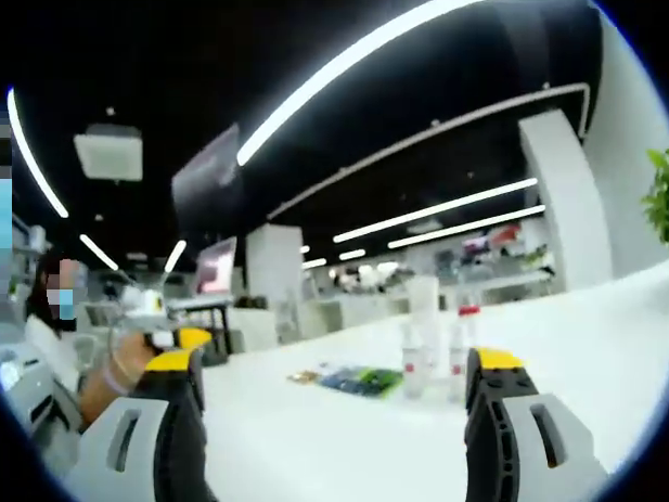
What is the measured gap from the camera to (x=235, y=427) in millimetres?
232

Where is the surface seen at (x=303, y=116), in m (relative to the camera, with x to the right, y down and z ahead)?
(-0.362, -1.538, 2.298)

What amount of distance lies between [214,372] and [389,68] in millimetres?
2498

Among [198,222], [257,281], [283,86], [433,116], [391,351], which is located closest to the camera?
[391,351]

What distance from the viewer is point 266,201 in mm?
4149

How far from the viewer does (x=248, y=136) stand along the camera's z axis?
236.1cm

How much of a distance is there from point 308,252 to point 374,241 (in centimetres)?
177.0

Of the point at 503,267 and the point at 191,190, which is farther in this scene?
the point at 503,267

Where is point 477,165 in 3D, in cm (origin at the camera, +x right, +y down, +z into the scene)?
(239.9, -144.5, 313.4)

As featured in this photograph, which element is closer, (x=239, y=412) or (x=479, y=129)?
(x=239, y=412)

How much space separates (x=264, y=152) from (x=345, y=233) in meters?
3.28

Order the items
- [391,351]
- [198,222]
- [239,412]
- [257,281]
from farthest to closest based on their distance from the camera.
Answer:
[257,281], [198,222], [391,351], [239,412]

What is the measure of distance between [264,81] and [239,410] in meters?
2.38

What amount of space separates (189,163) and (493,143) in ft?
11.92

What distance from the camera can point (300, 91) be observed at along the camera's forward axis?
1.62m

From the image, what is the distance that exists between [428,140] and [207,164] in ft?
9.19

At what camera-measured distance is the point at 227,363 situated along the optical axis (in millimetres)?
548

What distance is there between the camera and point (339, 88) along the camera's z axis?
6.280ft

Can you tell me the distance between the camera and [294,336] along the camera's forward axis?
329.4 cm

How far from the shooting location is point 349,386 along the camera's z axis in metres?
0.38

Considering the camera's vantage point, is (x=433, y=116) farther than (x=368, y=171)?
No

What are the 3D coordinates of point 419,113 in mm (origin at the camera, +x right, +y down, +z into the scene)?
(990, -1623, 2228)

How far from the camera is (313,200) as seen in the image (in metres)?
4.36
